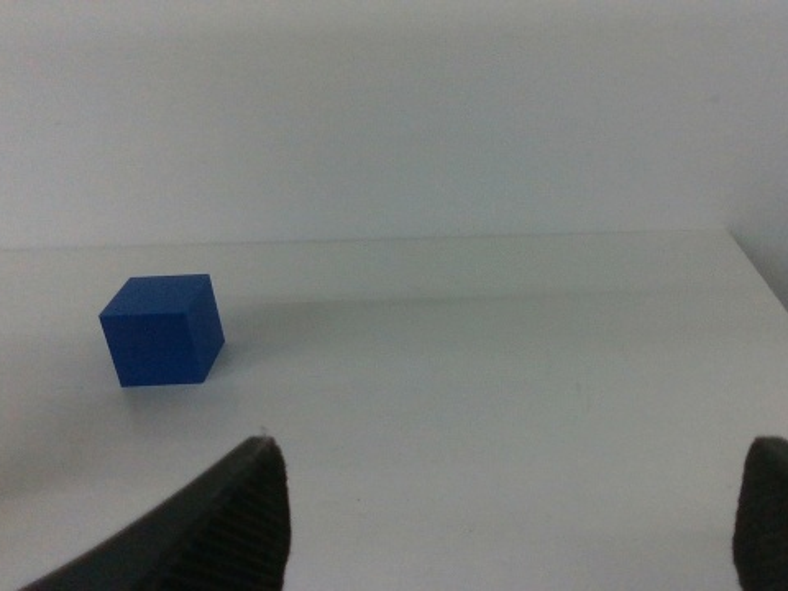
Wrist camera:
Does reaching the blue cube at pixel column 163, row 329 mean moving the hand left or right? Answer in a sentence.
Horizontally, the blue cube at pixel column 163, row 329 is offset from the gripper to the left.
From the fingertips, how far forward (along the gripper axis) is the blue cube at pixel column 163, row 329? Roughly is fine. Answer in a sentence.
The along-axis distance from the fingertips to the blue cube at pixel column 163, row 329 works out to 0.30 meters.
